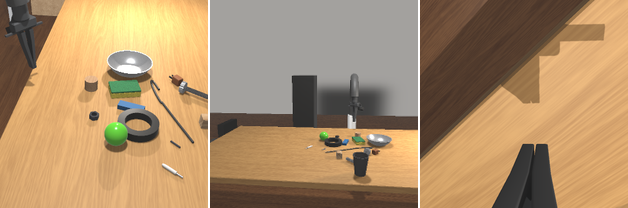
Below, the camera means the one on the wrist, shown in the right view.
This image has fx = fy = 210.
> Check whether the surface at (622, 170) lies at a greater depth than the surface at (586, 42).
1: No
2: Yes
2
> closest to cam between the surface at (589, 147) and the surface at (547, 75)?
1: the surface at (589, 147)
2: the surface at (547, 75)
2
> Depth to the surface at (600, 117), please.
1: 0.058 metres
2: 0.100 metres
3: 0.174 metres
3
> The surface at (597, 93) — depth?
1: 0.051 metres
2: 0.111 metres
3: 0.075 metres
4: 0.164 metres
4
